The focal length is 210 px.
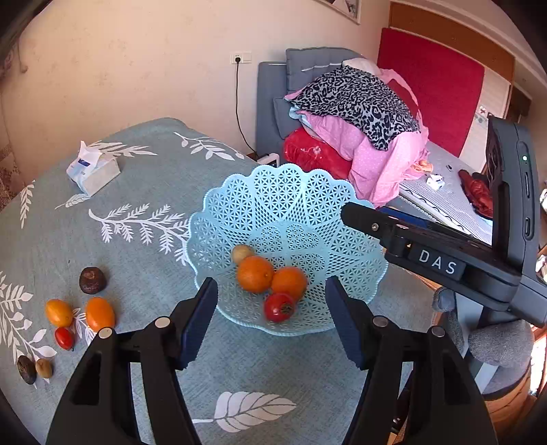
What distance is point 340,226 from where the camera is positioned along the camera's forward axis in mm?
265

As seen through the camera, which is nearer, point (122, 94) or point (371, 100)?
point (122, 94)

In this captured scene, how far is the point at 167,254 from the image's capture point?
0.247 metres

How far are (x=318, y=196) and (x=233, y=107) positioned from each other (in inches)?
55.12

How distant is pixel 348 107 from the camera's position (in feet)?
3.554

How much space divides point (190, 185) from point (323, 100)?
1.334m

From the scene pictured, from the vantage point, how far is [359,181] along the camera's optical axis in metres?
1.179

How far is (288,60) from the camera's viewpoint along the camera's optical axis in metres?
1.183

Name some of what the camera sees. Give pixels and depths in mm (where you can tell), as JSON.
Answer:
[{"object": "light blue lattice basket", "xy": [291, 205], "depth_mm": 295}, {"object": "small tan fruit", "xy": [241, 253], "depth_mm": 231}, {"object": "tissue pack", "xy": [92, 169]}, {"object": "leaf-patterned blue tablecloth", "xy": [136, 191], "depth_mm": 323}, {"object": "red tomato", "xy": [279, 307], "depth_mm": 173}, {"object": "dark brown fruit", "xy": [92, 280]}]

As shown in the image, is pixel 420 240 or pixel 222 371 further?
pixel 222 371

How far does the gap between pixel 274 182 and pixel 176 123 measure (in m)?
0.435

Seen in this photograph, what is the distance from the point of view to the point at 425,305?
0.214 m

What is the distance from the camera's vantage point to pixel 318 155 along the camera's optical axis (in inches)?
52.78

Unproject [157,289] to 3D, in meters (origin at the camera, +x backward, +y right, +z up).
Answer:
(-0.214, -0.134, -0.074)

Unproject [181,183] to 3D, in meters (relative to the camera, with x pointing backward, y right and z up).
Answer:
(-0.345, -0.159, 0.076)

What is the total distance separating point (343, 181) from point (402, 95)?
200.4cm

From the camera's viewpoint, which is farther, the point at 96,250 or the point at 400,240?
the point at 96,250

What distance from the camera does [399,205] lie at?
1119 mm
